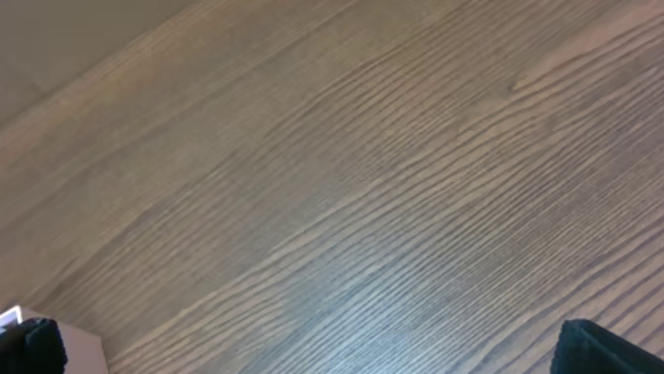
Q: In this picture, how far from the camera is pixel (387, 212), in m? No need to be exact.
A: Estimated at 0.46 meters.
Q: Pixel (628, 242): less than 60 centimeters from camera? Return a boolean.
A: true
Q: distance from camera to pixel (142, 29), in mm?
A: Pixel (142, 29) sits about 649 millimeters away.
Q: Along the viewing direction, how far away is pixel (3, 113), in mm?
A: Maybe 622 millimeters.
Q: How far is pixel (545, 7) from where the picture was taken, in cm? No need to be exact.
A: 53 centimeters or so.
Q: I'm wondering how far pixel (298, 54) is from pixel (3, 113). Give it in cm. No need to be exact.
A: My estimate is 39 centimeters.
